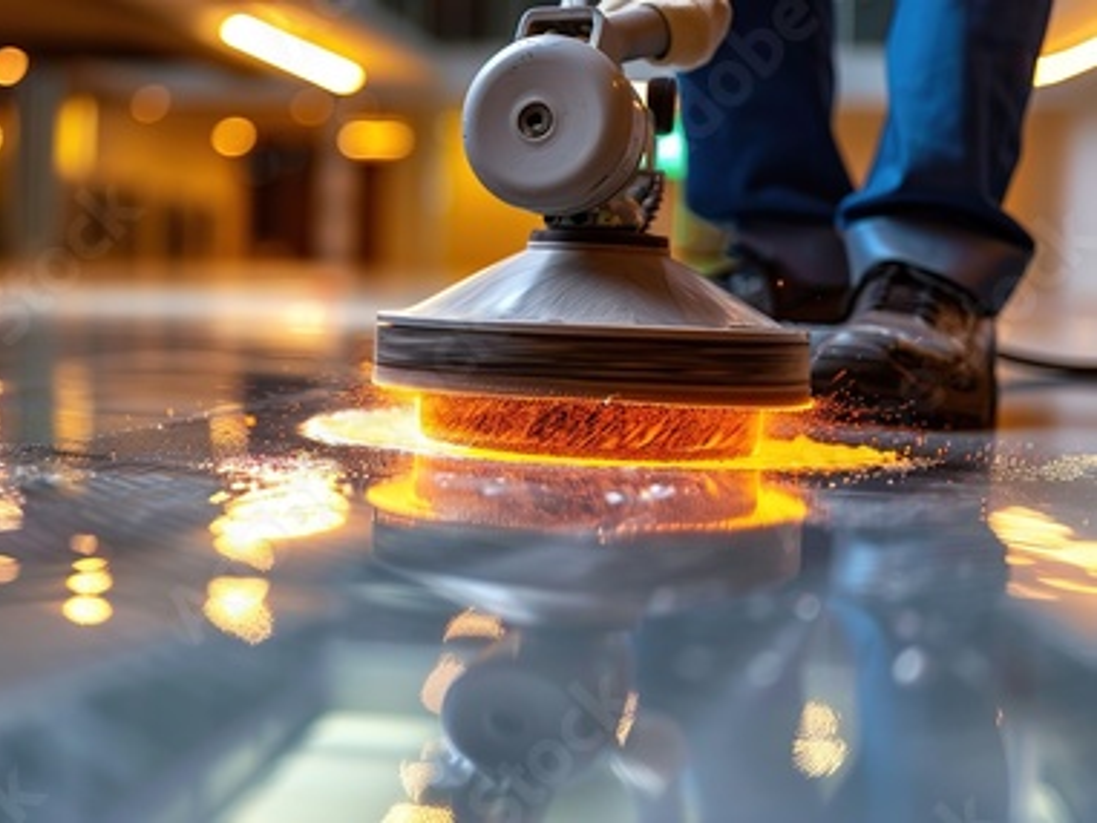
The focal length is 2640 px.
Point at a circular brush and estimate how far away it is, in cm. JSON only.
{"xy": [594, 358], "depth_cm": 229.8}
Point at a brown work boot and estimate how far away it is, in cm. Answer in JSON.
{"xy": [911, 355], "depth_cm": 277.8}
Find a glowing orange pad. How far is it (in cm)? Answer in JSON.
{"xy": [591, 427], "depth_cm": 238.0}
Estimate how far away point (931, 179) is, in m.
3.004
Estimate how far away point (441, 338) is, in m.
2.368
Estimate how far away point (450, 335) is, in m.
2.360
